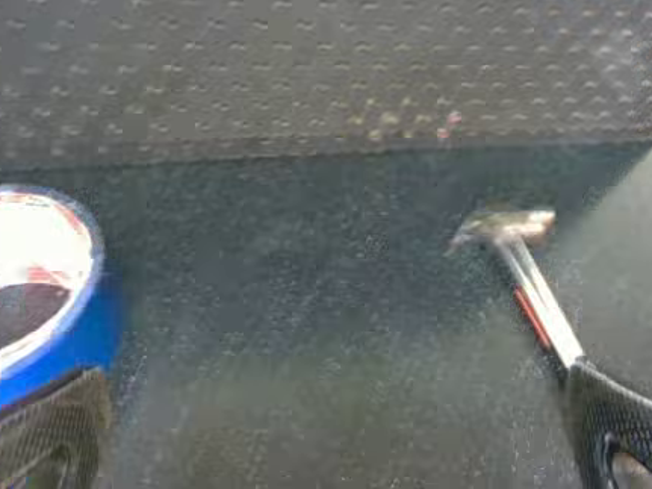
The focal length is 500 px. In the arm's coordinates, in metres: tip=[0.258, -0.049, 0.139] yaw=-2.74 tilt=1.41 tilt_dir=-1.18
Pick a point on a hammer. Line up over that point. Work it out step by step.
Hammer: pixel (531, 285)
Going straight down, the gripper lands: below the picture
Error right in the picture ≈ 0.122 m
Error up in the picture ≈ 0.157 m
Picture right, in the arm's axes = (cos(yaw), sin(yaw)) = (cos(-2.74), sin(-2.74)) = (-0.920, -0.391)
Picture up, in the arm's axes = (-sin(yaw), cos(yaw)) = (0.391, -0.920)
Move = error right × picture right + error up × picture up = 0.122 × (-0.920, -0.391) + 0.157 × (0.391, -0.920) = (-0.051, -0.192) m
New position = tip + move = (0.258, -0.049) + (-0.051, -0.192) = (0.207, -0.241) m
Length of the move = √((-0.051)² + (-0.192)²) = 0.199 m
Lined up to begin with (within 0.02 m)? 0.199 ≥ 0.02, so no
